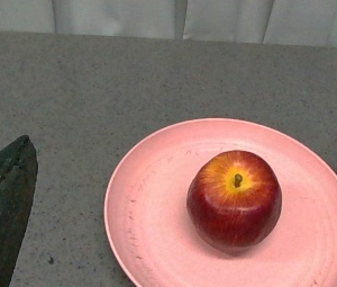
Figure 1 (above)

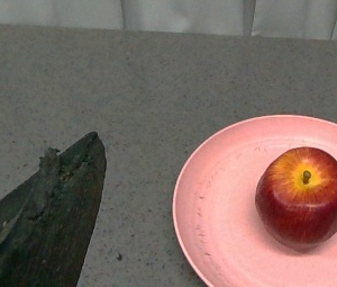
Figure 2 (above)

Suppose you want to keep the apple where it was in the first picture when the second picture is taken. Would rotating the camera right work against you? no
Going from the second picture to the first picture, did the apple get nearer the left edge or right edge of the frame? left edge
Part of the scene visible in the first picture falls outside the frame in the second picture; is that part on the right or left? right
